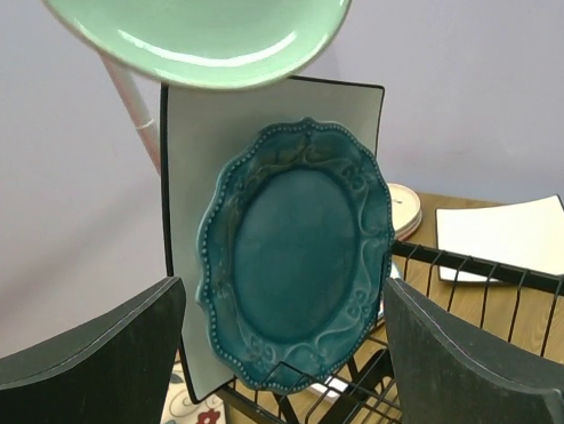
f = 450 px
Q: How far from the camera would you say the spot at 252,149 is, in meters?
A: About 0.29 meters.
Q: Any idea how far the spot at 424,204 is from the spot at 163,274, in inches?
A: About 21 inches.
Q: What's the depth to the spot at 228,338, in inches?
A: About 11 inches.
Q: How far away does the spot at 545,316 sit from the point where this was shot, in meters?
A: About 0.59 meters.
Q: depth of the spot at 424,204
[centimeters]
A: About 91 centimeters.
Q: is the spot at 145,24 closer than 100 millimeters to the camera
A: No.
